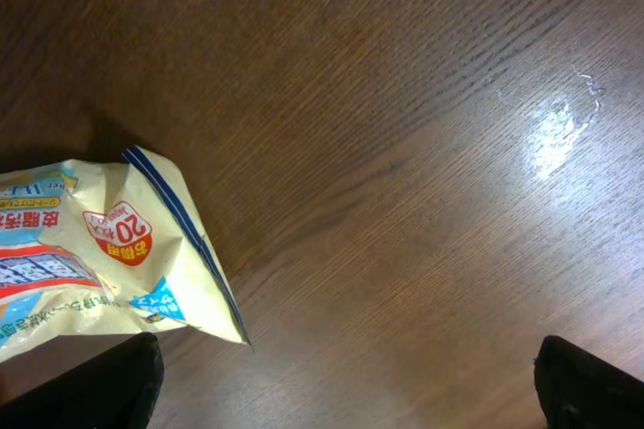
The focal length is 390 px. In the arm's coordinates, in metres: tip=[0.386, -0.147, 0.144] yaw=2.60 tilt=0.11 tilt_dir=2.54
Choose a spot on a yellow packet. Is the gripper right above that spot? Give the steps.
Yellow packet: at (66, 268)
Going straight down, the gripper lands at: (321, 165)
Gap right in the picture ~ -0.136 m
Gap up in the picture ~ -0.039 m
Picture right, in the arm's axes = (cos(yaw), sin(yaw)) = (cos(2.60), sin(2.60)) = (-0.857, 0.516)
Picture up, in the arm's axes = (-sin(yaw), cos(yaw)) = (-0.516, -0.857)
Move = gap right * picture right + gap up * picture up = -0.136 * (-0.857, 0.516) + (-0.039) * (-0.516, -0.857) = (0.137, -0.037) m
Target = tip + move = (0.386, -0.147) + (0.137, -0.037) = (0.523, -0.184) m
Distance to move = sqrt(0.137**2 + (-0.037)**2) = 0.142 m
Lined up (within 0.02 m)? 0.142 >= 0.02, so no
